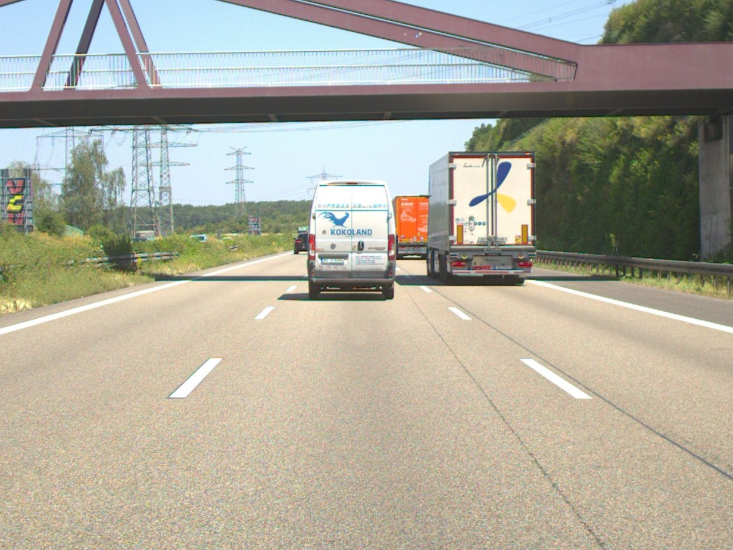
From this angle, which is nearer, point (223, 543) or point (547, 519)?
point (223, 543)

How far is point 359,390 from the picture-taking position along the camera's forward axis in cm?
1978

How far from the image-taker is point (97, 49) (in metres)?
73.4

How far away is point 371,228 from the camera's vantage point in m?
45.6

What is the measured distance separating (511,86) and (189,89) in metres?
10.6

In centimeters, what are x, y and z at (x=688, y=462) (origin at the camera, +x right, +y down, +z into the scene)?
(217, 125, 1379)

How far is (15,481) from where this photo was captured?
12.6 metres

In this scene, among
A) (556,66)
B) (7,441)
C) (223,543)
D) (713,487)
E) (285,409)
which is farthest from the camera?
(556,66)

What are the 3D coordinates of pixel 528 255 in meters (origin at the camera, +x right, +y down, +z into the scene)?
(4.76, -0.57, 60.05)

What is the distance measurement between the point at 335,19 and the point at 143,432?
5896 cm

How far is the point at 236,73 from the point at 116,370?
45.3m

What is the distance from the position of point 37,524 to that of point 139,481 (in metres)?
1.96

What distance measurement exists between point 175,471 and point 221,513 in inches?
76.7

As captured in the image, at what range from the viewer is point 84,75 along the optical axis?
73566mm

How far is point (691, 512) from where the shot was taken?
37.1ft

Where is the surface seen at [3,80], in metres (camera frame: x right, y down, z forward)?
(-11.94, -6.38, 66.97)

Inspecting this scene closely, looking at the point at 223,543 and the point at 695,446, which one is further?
the point at 695,446

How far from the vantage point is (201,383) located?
66.5 ft

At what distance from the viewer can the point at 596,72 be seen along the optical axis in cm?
6671

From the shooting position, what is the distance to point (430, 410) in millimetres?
17778

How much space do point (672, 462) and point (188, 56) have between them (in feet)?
178

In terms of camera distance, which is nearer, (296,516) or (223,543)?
(223,543)

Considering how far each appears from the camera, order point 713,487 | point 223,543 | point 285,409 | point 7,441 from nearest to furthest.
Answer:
1. point 223,543
2. point 713,487
3. point 7,441
4. point 285,409
